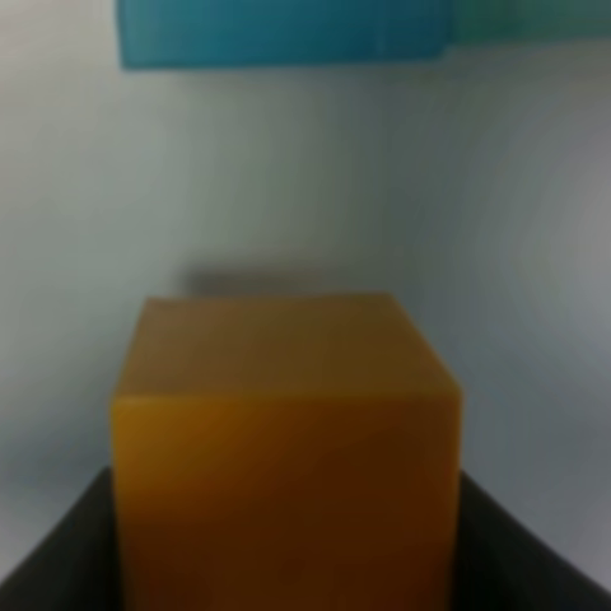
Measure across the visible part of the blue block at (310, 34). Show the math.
Actual size ≈ 4.3 cm
Endpoints: (120, 34), (449, 34)
Size in pixels = 449 - 120 = 329 px
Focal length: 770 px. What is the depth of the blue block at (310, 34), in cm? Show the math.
Depth = focal length * actual size / size in pixels = 770 * 4.3 / 329 = 10.1 cm
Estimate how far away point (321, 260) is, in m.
0.148
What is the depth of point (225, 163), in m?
0.141
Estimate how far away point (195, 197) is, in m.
0.143
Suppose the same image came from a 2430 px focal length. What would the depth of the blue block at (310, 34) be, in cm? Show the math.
Depth = focal length * actual size / size in pixels = 2430 * 4.3 / 329 = 31.8 cm
